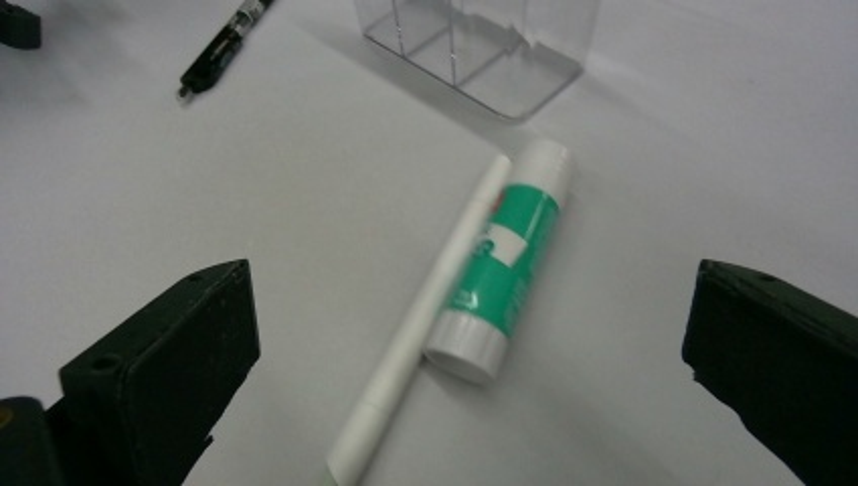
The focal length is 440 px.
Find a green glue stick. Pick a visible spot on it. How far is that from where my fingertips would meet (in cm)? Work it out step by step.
Where the fingertips would meet: at (463, 268), depth ≈ 11.2 cm
Green glue stick: at (474, 325), depth ≈ 14.2 cm
Ahead = object depth - fingertip depth = 14.2 - 11.2 = 3.0 cm
Right of the fingertips ≈ 0.6 cm
Down from the fingertips ≈ 2.0 cm
Distance = √(ahead² + right² + down²) = √(3.0² + 0.6² + 2.0²) = 3.7 cm
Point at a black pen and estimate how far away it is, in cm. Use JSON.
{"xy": [201, 75], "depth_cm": 25.6}
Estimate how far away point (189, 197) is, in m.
0.216
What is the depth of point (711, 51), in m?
0.232
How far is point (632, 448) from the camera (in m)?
0.140
